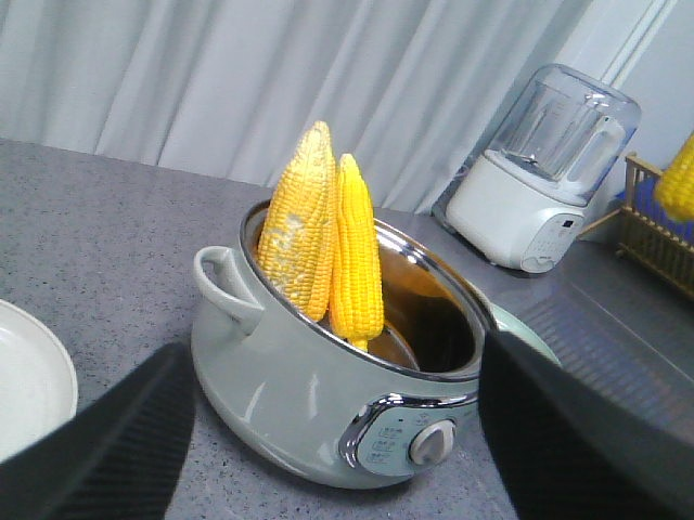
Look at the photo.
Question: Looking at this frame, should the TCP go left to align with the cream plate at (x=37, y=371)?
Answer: yes

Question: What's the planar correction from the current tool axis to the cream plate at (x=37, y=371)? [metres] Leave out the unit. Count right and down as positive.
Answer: -0.201, 0.150

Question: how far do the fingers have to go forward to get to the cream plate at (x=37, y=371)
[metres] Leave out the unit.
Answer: 0.215

